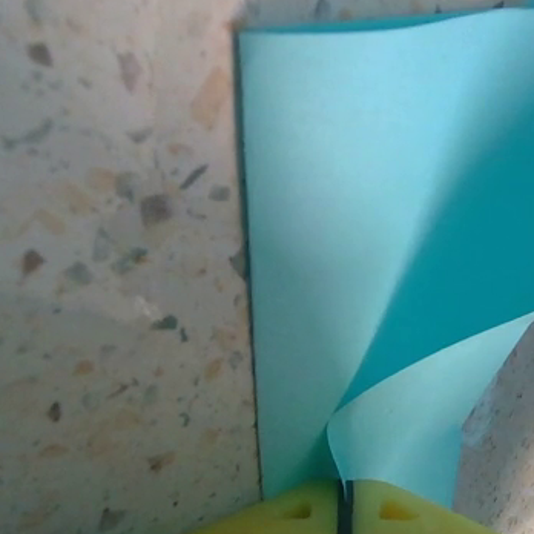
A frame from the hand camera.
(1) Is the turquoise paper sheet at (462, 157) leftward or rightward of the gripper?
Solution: right
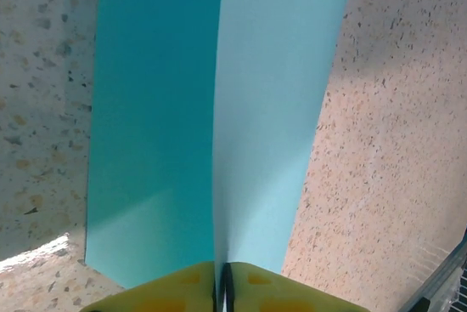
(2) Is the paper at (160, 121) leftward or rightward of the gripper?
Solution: left
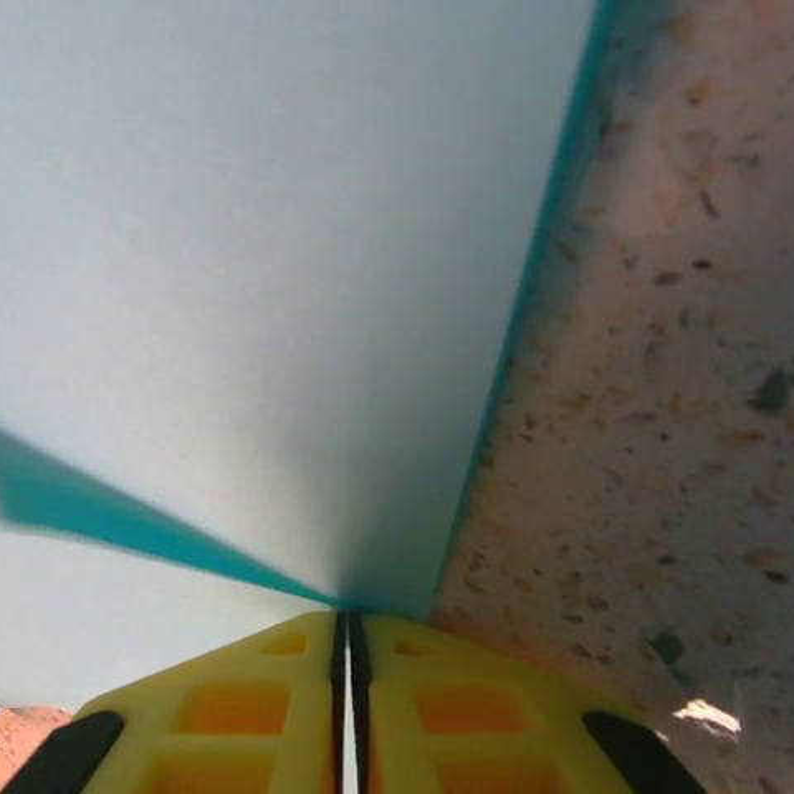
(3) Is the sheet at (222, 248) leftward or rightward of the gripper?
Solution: left
